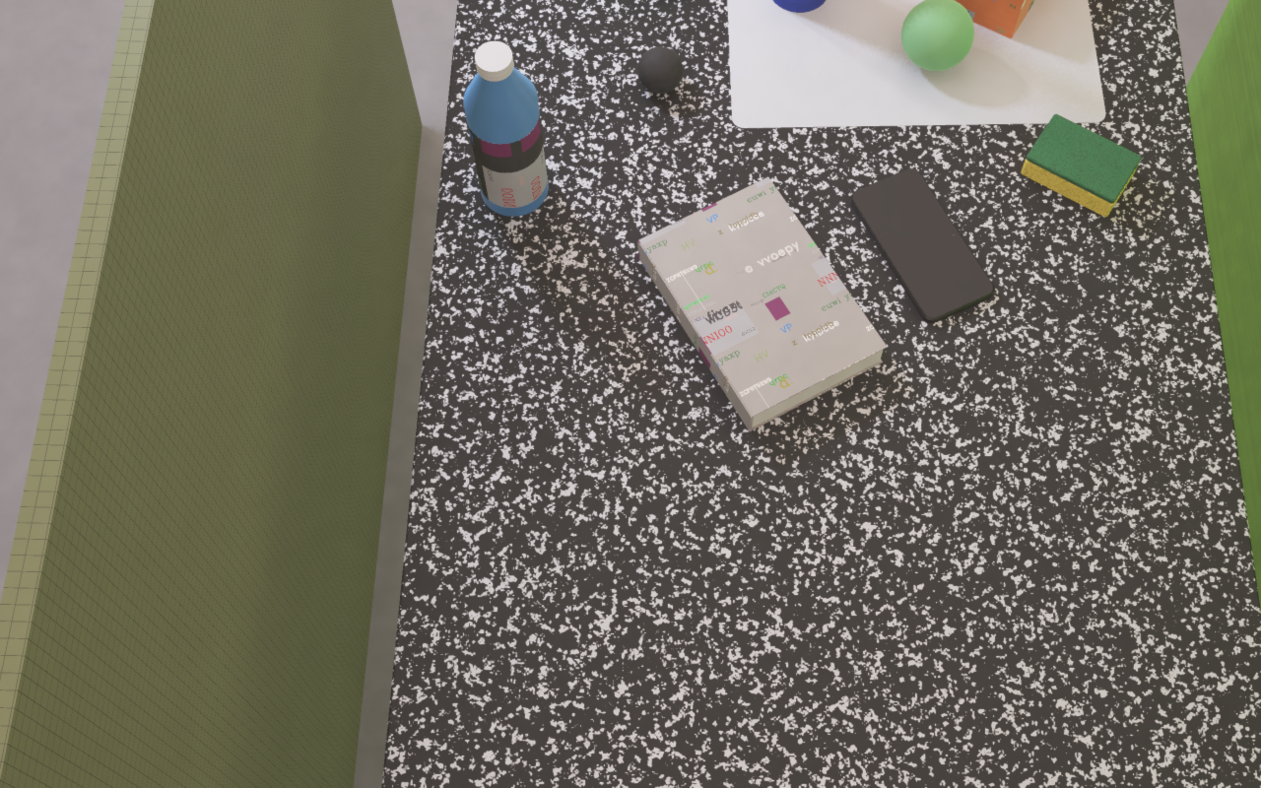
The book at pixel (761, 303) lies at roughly one hundred thirty-four centimetres from the camera.
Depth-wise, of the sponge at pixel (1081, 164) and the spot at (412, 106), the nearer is the sponge at pixel (1081, 164).
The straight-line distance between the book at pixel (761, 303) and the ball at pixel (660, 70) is twenty-five centimetres.
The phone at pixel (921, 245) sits one hundred thirty-nine centimetres from the camera.
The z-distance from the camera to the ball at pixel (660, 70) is one hundred forty-four centimetres.
